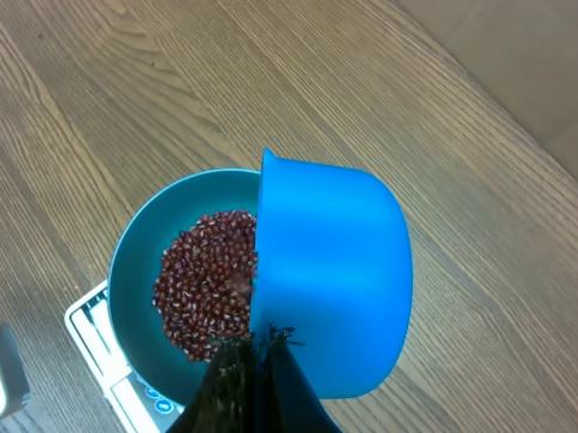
How far apart are the surface at (28, 188) and the surface at (68, 292) in real space, point to point (centimeters)?
Answer:
Best guess: 11.6 cm.
Q: distance between the surface at (52, 261) and the surface at (472, 250) (centimeters)?
Answer:
The distance is about 40.5 cm.
Depth to the surface at (60, 233), please. Give it in centimeters.
Answer:
Looks like 36.6 cm.
